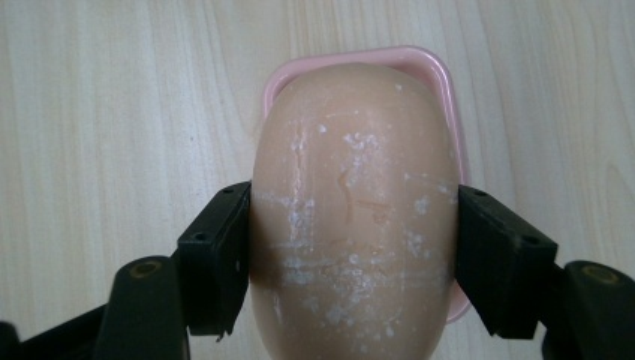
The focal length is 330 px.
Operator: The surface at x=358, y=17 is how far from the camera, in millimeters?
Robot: about 178 mm
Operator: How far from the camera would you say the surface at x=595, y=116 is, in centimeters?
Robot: about 17.0 cm
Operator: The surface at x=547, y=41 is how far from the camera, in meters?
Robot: about 0.173 m
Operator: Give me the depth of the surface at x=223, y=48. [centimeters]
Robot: about 18.1 cm
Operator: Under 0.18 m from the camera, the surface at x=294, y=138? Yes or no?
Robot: yes
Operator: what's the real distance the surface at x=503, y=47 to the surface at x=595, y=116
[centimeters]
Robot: about 6.0 cm
